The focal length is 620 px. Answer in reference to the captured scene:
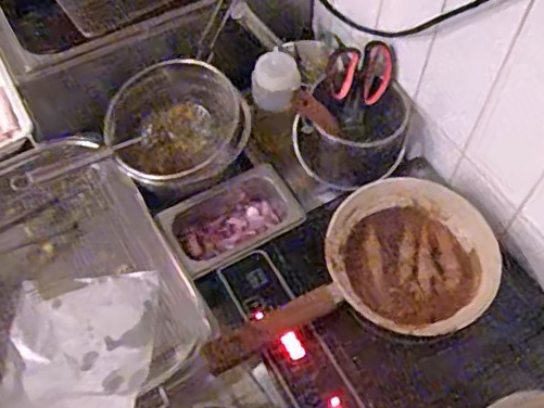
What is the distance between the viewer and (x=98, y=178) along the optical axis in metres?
0.90

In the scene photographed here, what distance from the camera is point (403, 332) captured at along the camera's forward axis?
72.6cm

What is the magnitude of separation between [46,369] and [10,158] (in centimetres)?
29.9

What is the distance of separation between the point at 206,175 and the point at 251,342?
0.23 m

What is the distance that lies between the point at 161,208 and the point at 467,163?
1.345 ft

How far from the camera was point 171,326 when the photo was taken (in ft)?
2.52

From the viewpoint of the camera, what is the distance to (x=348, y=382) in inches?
27.99

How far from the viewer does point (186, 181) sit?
0.83 meters

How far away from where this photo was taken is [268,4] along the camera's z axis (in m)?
0.92

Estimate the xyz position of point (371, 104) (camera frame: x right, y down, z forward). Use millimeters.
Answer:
(142, -141, 865)

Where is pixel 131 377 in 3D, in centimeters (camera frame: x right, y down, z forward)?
(-16.1, 19.8, 73.4)

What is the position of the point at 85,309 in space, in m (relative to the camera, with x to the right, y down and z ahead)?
(-0.241, 0.135, 0.818)

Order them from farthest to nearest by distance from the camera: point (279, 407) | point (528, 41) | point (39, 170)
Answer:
point (39, 170) → point (279, 407) → point (528, 41)

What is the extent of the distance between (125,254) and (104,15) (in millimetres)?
427

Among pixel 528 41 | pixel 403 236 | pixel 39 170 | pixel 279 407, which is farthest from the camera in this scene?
pixel 39 170

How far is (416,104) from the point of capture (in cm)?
84.3

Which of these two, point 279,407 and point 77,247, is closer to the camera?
point 279,407

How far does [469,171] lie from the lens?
2.631 ft

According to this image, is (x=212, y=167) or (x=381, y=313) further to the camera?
(x=212, y=167)

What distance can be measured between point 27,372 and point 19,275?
13.5cm

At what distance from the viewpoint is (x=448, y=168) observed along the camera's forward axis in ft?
2.72

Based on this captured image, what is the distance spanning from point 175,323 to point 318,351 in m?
0.18

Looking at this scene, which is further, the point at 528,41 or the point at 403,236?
the point at 403,236
